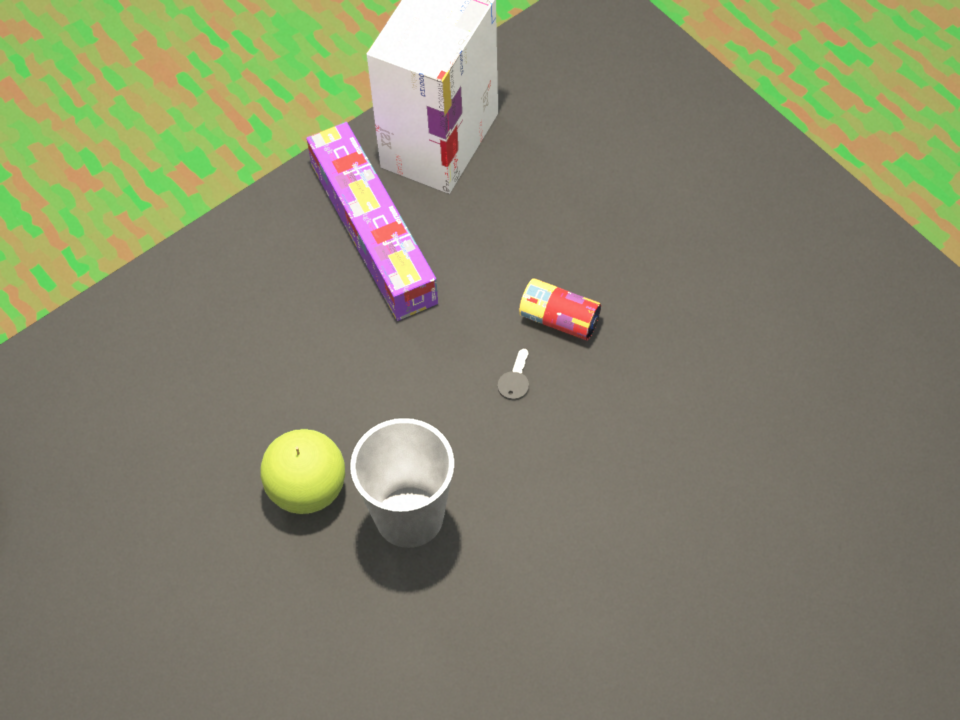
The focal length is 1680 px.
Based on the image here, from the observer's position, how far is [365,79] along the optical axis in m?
2.546

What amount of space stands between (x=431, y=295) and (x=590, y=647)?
13.04 inches

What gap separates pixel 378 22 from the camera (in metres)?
2.602

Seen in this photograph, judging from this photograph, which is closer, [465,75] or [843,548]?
[843,548]

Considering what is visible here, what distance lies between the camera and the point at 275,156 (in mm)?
2476

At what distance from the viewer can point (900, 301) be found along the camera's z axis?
142.3cm

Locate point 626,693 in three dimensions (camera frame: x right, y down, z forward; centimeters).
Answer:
(10.9, 24.9, 125.6)

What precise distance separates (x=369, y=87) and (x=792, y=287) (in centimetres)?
123.7

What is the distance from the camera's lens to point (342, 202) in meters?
1.440

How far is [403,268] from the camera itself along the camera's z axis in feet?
4.605

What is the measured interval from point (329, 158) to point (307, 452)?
0.978ft

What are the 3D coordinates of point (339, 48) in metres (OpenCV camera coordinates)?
(-0.215, -0.477, 2.578)

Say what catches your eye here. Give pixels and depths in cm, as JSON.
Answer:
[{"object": "box", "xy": [434, 87], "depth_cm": 136.8}, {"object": "key", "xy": [514, 380], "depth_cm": 138.9}]

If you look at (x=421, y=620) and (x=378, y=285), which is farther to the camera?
(x=378, y=285)

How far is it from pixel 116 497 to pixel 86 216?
1.161 meters

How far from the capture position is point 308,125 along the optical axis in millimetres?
2504

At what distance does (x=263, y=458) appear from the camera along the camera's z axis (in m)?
1.312
